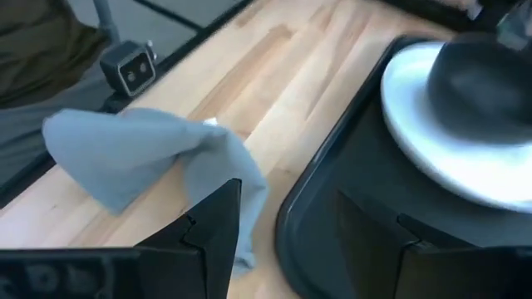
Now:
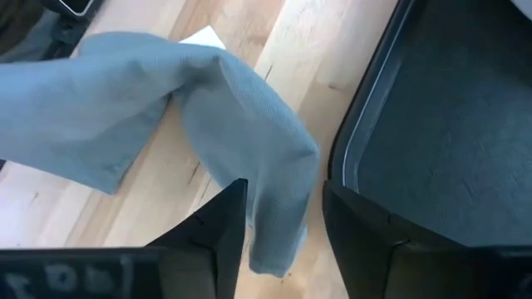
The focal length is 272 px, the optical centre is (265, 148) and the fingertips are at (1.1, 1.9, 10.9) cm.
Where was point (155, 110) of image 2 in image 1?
[165, 162]
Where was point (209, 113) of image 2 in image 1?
[206, 169]
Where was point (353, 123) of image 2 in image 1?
[296, 194]
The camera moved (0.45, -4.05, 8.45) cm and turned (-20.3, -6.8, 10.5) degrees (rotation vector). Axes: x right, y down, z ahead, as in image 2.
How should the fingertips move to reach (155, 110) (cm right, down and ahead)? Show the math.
Same point in image 1: (165, 162)
Lens distortion: small
With the camera's turn undone = (165, 162) rotated by (20.3, 6.8, -10.5) degrees = (193, 80)
Disparity in x = 193 - 155 = 38 px
Pixels from centre = 193 - 265 = -72 px
Depth = (focal length * move right - pixels from centre * move ahead) / disparity = (272 * 0.45 - (-72) * 8.45) / 38 = (122.4 - (-608.4)) / 38 = 730.8 / 38 = 19.2 cm
Right of the camera = (x - centre x) * depth / focal length = (155 - 265) * 19.2 / 272 = -7.8 cm
Down from the camera = (y - centre y) * depth / focal length = (110 - 148) * 19.2 / 272 = -2.7 cm
Offset = (right, down, depth) - fingertips = (-7.8, -2.7, 19.2) - (1.1, 1.9, 10.9) = (-8.9, -4.6, 8.3) cm
Between the fingers? no
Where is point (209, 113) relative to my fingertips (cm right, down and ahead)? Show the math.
Same point in image 1: (206, 169)
Lens distortion: small
With the camera's turn undone = (206, 169) rotated by (20.3, 6.8, -10.5) degrees = (234, 79)
Disparity in y = 79 - 113 = -34 px
Pixels from centre = 79 - 148 = -69 px
Depth = (focal length * move down - pixels from centre * move ahead) / disparity = (272 * (-4.05) - (-69) * 8.45) / (-34) = (-1101.6 - (-583.05)) / (-34) = -518.55 / (-34) = 15.3 cm
Right of the camera = (x - centre x) * depth / focal length = (209 - 265) * 15.3 / 272 = -3.2 cm
Down from the camera = (y - centre y) * depth / focal length = (113 - 148) * 15.3 / 272 = -2.0 cm
Offset = (right, down, depth) - fingertips = (-3.2, -2.0, 15.3) - (1.1, 1.9, 10.9) = (-4.3, -3.9, 4.4) cm
Between the fingers? no
